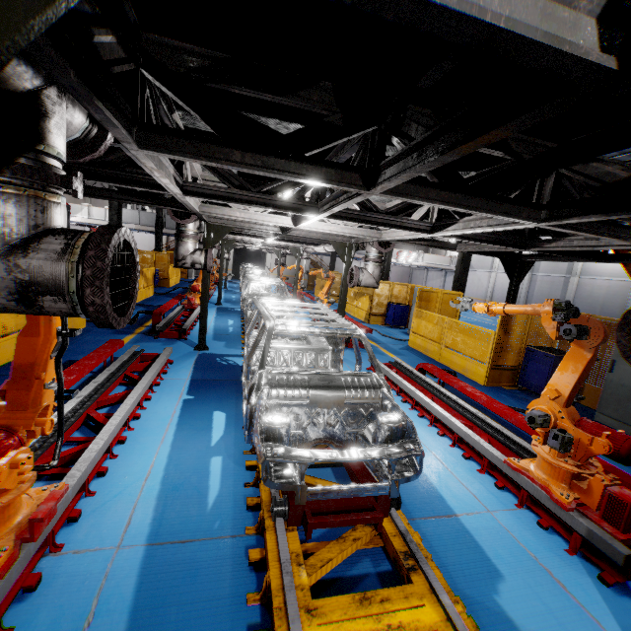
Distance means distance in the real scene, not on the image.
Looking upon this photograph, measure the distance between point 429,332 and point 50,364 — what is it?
10.5 m

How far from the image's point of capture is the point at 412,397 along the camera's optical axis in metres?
6.49

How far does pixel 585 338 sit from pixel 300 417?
3.53m

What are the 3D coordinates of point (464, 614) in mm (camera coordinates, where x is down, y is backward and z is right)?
(2262, -2385, 1129)

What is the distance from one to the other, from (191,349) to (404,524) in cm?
702

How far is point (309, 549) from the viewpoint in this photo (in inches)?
116

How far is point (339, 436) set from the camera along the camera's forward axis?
3.82 meters

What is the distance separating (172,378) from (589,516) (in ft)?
22.3

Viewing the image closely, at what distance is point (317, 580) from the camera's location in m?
2.74

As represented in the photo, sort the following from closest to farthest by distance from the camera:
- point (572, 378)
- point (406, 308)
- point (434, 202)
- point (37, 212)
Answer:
point (37, 212)
point (434, 202)
point (572, 378)
point (406, 308)

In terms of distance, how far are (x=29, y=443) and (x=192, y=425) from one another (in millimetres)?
2385

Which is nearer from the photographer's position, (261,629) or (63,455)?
(261,629)

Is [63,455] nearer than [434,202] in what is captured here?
No

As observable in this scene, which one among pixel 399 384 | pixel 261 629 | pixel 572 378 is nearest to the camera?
pixel 261 629

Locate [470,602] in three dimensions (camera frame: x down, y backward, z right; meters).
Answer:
(2.46, -2.70, 1.33)

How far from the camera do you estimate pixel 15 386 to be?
2.45 m

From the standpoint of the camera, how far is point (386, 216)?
5066mm

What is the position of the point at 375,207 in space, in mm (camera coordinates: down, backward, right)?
(-1711, -5000, 945)

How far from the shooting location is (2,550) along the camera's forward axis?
7.18ft

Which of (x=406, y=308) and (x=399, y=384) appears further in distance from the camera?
(x=406, y=308)

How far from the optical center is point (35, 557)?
2566 millimetres

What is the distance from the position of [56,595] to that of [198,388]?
154 inches

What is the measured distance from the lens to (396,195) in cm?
297
